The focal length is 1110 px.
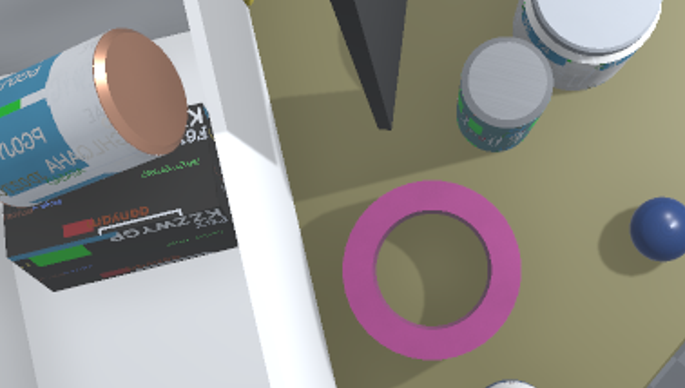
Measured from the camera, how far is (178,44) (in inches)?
30.53

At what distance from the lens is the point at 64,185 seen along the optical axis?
25.19 inches

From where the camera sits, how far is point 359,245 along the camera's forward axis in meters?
0.710

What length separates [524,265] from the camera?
2.455 ft

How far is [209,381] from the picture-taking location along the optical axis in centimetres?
75.7

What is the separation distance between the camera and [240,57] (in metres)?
0.666

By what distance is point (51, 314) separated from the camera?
76.9cm
